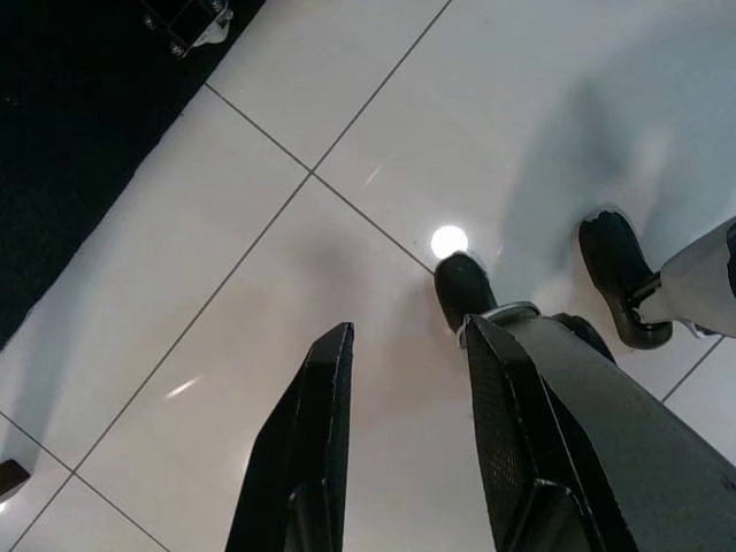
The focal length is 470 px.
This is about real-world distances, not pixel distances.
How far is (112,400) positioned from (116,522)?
0.206m

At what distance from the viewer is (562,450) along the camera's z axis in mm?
70

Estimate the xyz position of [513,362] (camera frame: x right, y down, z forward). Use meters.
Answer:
(0.027, 0.016, 0.086)

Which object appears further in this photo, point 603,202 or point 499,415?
point 603,202

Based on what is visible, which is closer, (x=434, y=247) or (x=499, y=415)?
(x=499, y=415)

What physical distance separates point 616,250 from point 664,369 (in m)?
0.182

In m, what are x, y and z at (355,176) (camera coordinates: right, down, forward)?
(-0.018, -0.138, 0.632)

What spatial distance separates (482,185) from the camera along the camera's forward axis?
0.622m

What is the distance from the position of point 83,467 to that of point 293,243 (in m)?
0.493

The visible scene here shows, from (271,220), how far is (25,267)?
367 mm

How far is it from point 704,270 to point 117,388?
747 mm

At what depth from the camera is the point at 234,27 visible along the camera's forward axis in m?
0.609

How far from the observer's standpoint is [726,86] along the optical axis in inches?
23.16

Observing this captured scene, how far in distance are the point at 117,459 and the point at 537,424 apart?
810mm

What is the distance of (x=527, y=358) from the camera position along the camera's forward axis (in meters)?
0.088

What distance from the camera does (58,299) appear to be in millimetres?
683

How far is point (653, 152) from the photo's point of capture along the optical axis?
23.86 inches

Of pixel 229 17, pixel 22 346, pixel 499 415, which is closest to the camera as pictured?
pixel 499 415

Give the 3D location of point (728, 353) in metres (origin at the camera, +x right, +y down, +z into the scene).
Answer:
(0.482, 0.101, 0.616)

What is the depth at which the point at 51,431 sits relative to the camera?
2.331 ft

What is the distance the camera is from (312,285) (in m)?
0.651

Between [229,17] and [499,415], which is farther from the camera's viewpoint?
[229,17]

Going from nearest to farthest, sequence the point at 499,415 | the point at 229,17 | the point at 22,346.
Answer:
the point at 499,415 → the point at 229,17 → the point at 22,346
